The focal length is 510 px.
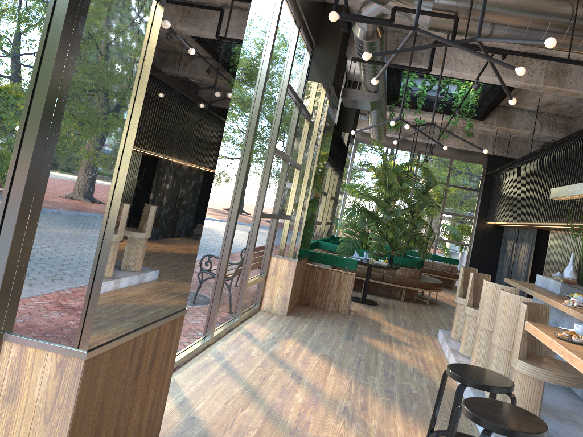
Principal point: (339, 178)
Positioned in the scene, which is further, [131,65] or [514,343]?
[514,343]

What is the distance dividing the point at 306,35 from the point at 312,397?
175 inches

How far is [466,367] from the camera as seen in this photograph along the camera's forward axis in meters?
3.28

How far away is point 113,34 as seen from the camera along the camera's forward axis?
2.16 m

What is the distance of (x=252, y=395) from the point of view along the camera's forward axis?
395cm

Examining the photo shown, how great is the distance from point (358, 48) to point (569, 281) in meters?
3.86

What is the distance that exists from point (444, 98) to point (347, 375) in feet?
23.3

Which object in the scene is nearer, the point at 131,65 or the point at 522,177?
the point at 131,65

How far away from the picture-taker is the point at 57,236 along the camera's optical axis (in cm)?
210

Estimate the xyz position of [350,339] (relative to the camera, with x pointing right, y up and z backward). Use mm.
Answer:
(144, -2016, -6292)

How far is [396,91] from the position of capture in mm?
9819

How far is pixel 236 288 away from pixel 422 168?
6.68 meters

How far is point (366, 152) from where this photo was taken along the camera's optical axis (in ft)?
50.3

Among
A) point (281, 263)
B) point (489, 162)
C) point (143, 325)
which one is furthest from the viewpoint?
point (489, 162)

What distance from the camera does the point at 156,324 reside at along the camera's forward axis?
8.71 feet

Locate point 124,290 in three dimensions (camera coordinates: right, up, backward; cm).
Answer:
(-96, -50, -226)

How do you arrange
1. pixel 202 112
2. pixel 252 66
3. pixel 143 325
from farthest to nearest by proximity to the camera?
pixel 252 66
pixel 202 112
pixel 143 325

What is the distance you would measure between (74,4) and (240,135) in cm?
277

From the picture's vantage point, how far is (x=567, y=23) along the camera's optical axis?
4.77 metres

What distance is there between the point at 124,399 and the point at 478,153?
13.6m

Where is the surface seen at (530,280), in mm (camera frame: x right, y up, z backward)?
(4301, -2317, -11395)

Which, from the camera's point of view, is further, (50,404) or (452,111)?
(452,111)

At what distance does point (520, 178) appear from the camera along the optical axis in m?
11.8
